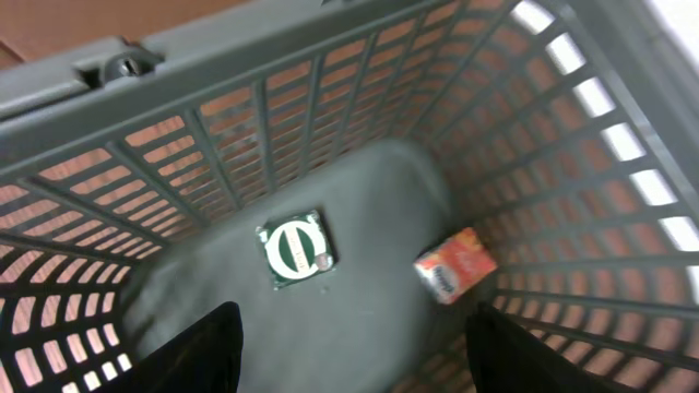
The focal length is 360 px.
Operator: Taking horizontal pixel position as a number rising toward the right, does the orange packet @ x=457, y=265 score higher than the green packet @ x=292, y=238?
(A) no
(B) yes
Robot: (B)
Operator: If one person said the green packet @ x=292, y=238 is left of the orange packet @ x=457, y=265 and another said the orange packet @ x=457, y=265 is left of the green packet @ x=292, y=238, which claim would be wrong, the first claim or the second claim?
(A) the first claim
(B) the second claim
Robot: (B)
